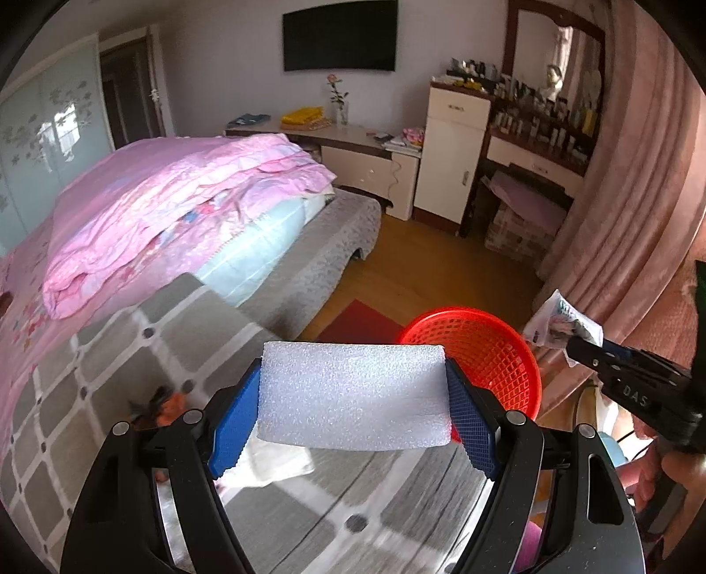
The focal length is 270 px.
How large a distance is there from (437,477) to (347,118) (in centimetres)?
194.0

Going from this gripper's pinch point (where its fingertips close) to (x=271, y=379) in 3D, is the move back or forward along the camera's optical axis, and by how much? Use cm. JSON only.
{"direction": "back", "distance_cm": 2.9}

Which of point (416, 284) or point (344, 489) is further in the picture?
point (416, 284)

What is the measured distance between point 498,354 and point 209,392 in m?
0.38

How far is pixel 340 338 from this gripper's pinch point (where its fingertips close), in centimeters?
41.2

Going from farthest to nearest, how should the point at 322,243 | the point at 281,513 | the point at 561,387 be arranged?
the point at 322,243 > the point at 561,387 > the point at 281,513

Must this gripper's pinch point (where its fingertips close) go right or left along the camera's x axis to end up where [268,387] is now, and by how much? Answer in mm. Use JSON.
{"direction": "left", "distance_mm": 33}

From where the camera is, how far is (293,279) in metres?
0.81

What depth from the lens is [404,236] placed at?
139.2cm

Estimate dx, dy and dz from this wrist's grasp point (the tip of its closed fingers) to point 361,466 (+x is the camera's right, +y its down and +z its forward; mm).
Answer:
(7, 105, 60)

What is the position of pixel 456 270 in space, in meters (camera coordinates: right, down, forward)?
(0.494, -0.113, 1.225)

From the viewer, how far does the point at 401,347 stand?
109 millimetres

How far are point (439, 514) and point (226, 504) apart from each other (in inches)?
6.82

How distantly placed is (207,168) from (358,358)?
83.4 centimetres

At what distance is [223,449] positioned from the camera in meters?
0.06

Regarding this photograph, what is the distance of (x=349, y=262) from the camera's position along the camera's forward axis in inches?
48.30

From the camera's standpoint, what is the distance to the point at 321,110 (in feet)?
5.07

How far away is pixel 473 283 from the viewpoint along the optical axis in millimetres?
1171

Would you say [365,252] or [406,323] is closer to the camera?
[406,323]

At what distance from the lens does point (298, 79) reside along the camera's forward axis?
1570mm

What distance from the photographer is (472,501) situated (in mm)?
164

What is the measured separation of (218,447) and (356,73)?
6.443 feet

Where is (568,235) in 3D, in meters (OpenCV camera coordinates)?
(0.936, -0.257, 0.888)

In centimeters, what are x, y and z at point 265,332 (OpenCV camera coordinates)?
(-9.2, 4.0, 27.7)

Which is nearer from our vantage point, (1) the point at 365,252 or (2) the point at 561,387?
(2) the point at 561,387

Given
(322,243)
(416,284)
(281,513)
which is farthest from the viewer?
(416,284)
